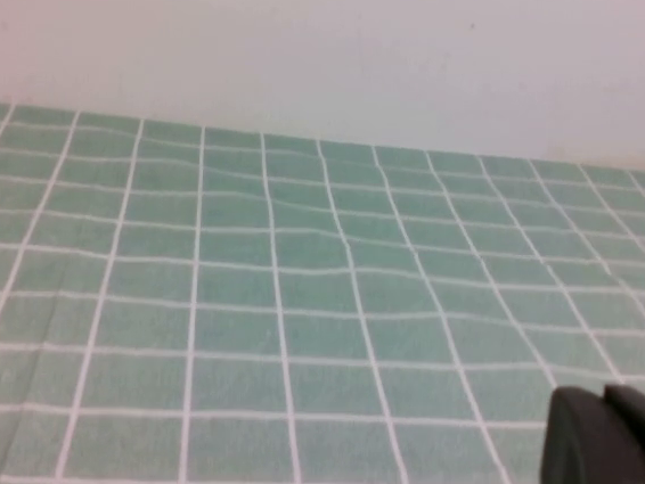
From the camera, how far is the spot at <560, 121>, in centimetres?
Around 66.5 cm.
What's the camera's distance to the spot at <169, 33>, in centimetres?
Around 56.1 cm.
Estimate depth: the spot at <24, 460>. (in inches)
Around 11.4 in.
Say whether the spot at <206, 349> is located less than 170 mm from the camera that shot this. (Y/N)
N.
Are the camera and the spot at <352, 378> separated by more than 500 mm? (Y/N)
N.
